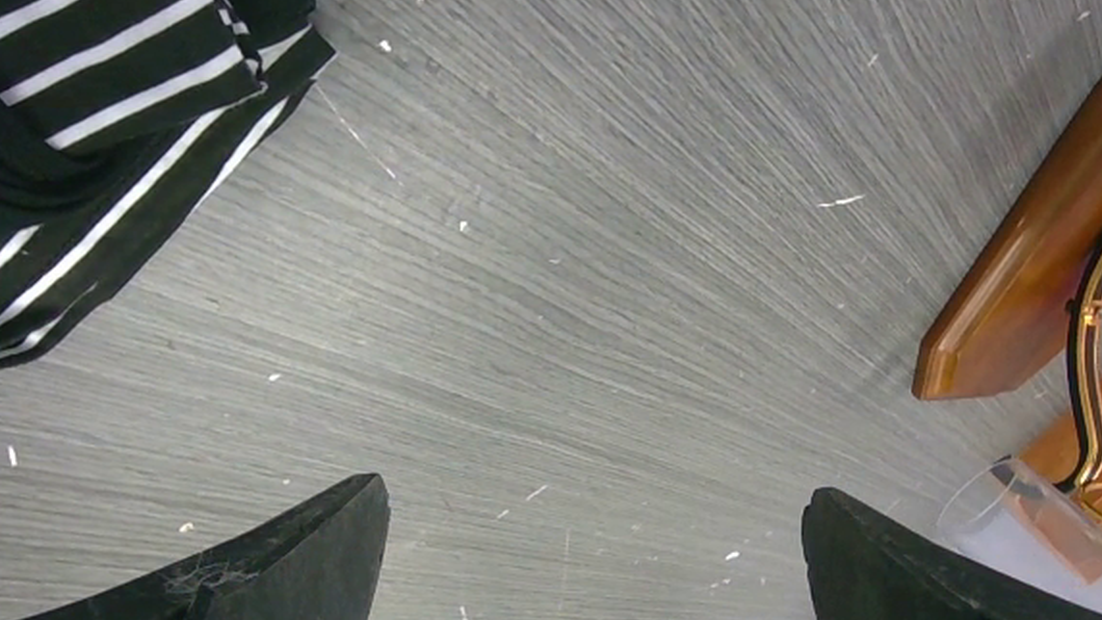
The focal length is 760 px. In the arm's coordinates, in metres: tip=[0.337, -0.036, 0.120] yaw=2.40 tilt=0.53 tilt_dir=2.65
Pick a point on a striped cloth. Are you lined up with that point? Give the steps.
Striped cloth: pixel (147, 58)
Going straight down, the gripper lands at: (409, 234)
Error right in the picture ≈ -0.049 m
Error up in the picture ≈ 0.067 m
Picture right, in the arm's axes = (cos(yaw), sin(yaw)) = (cos(2.40), sin(2.40)) = (-0.737, 0.675)
Picture up, in the arm's axes = (-sin(yaw), cos(yaw)) = (-0.675, -0.737)
Move = error right × picture right + error up × picture up = -0.049 × (-0.737, 0.675) + 0.067 × (-0.675, -0.737) = (-0.009, -0.082) m
Target = tip + move = (0.337, -0.036) + (-0.009, -0.082) = (0.328, -0.118) m
Distance to move = √((-0.009)² + (-0.082)²) = 0.082 m
Lined up (within 0.02 m)? 0.082 ≥ 0.02, so no
